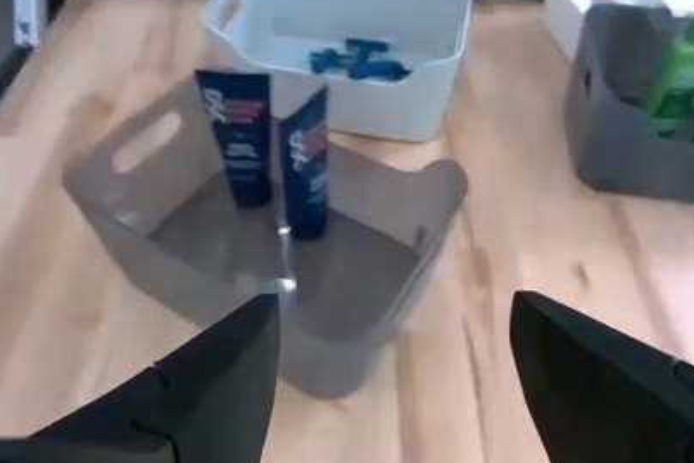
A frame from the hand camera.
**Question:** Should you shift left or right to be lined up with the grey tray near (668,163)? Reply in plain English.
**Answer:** Relative to the end effector, the grey tray near (668,163) falls on the right.

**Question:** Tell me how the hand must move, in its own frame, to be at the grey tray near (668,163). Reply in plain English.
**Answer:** The hand-frame displacement from the fingertips to the grey tray near (668,163) is 20.7 cm to the right, 3.9 cm down and 28.2 cm forward.

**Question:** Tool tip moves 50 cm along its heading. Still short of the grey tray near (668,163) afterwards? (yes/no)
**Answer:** No.

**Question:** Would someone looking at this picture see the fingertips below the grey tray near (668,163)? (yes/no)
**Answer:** Yes.

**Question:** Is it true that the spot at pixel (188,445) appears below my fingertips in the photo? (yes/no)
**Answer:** Yes.

